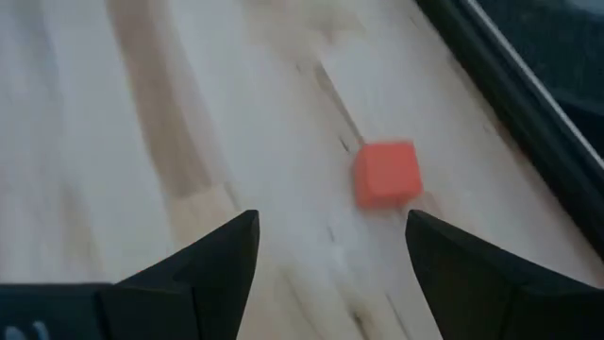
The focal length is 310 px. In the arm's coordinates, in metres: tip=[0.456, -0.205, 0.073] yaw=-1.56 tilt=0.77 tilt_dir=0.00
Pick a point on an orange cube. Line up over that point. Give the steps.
Orange cube: at (387, 172)
Spot straight below the gripper: (323, 253)
Error right in the picture ≈ 0.031 m
Error up in the picture ≈ 0.037 m
Picture right, in the arm's axes = (cos(yaw), sin(yaw)) = (cos(-1.56), sin(-1.56)) = (0.011, -1.000)
Picture up, in the arm's axes = (-sin(yaw), cos(yaw)) = (1.000, 0.011)
Move = error right · picture right + error up · picture up = 0.031 · (0.011, -1.000) + 0.037 · (1.000, 0.011) = (0.037, -0.031) m
Goal = tip + move = (0.456, -0.205) + (0.037, -0.031) = (0.493, -0.236) m
Distance to move = √(0.037² + (-0.031)²) = 0.048 m
Lined up already (within 0.02 m)? 0.048 ≥ 0.02, so no
